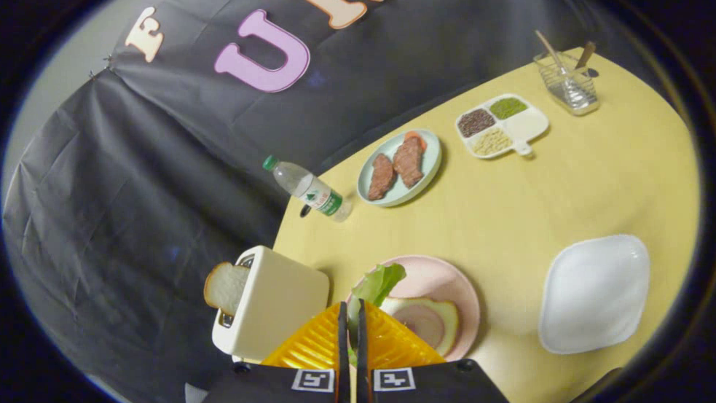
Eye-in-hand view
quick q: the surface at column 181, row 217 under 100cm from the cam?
Yes.
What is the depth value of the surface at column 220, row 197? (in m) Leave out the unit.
0.866
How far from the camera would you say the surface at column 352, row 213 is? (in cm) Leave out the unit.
55.8
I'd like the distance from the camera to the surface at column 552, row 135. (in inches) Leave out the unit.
11.6
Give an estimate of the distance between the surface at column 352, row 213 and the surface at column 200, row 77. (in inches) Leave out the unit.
32.5
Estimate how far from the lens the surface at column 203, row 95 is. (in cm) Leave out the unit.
69.9
